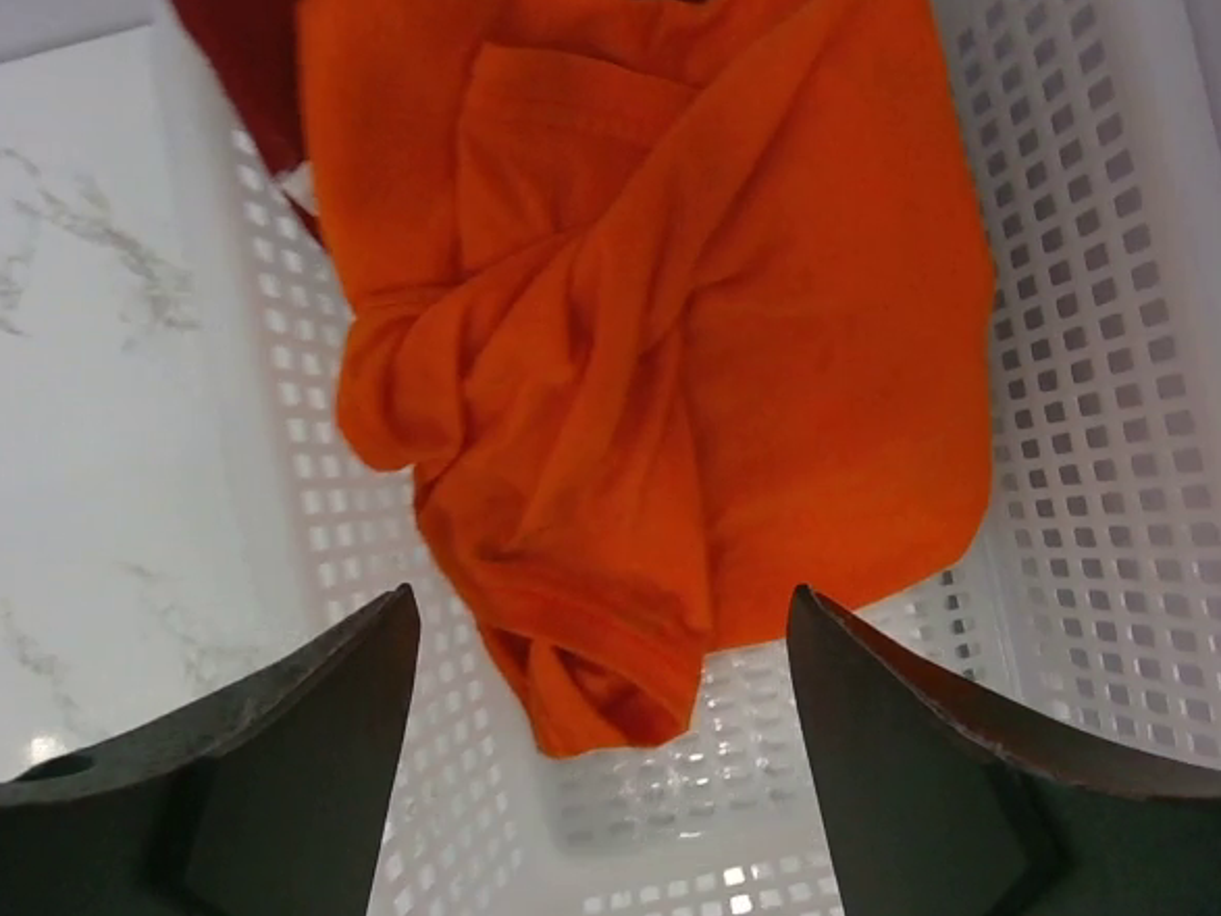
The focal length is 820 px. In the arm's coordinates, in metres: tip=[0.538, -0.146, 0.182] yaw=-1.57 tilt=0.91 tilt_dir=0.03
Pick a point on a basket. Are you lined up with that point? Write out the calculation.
Basket: pixel (1109, 600)
Where the gripper would land if lowered vertically: (617, 580)
Gap right in the picture ≈ 0.154 m
Gap up in the picture ≈ -0.007 m
Picture right, in the arm's axes = (cos(yaw), sin(yaw)) = (cos(-1.57), sin(-1.57)) = (0.001, -1.000)
Picture up, in the arm's axes = (-sin(yaw), cos(yaw)) = (1.000, 0.001)
Move = gap right × picture right + gap up × picture up = 0.154 × (0.001, -1.000) + (-0.007) × (1.000, 0.001) = (-0.007, -0.154) m
Goal = tip + move = (0.538, -0.146) + (-0.007, -0.154) = (0.531, -0.300) m
Length of the move = √((-0.007)² + (-0.154)²) = 0.154 m
Lined up (within 0.02 m)? 0.154 ≥ 0.02, so no
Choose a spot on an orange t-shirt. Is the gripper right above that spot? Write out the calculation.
Orange t-shirt: pixel (658, 246)
Where the gripper would land if lowered vertically: (617, 580)
Gap right in the picture ≈ 0.013 m
Gap up in the picture ≈ 0.090 m
Picture right, in the arm's axes = (cos(yaw), sin(yaw)) = (cos(-1.57), sin(-1.57)) = (0.001, -1.000)
Picture up, in the arm's axes = (-sin(yaw), cos(yaw)) = (1.000, 0.001)
Move = gap right × picture right + gap up × picture up = 0.013 × (0.001, -1.000) + 0.090 × (1.000, 0.001) = (0.090, -0.013) m
Goal = tip + move = (0.538, -0.146) + (0.090, -0.013) = (0.628, -0.159) m
Length of the move = √(0.090² + (-0.013)²) = 0.091 m
Lined up (within 0.02 m)? 0.091 ≥ 0.02, so no
